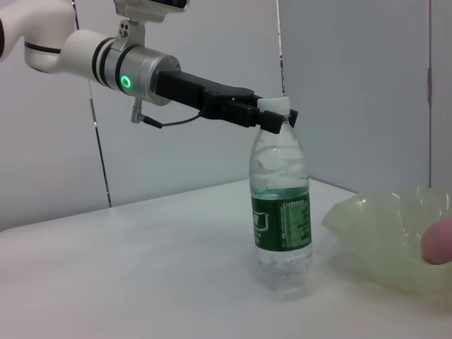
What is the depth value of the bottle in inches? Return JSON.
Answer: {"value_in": 17.2}
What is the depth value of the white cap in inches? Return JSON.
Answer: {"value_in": 17.1}
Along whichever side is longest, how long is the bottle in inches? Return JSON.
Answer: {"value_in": 8.1}
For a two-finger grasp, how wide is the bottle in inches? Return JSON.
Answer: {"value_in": 2.4}
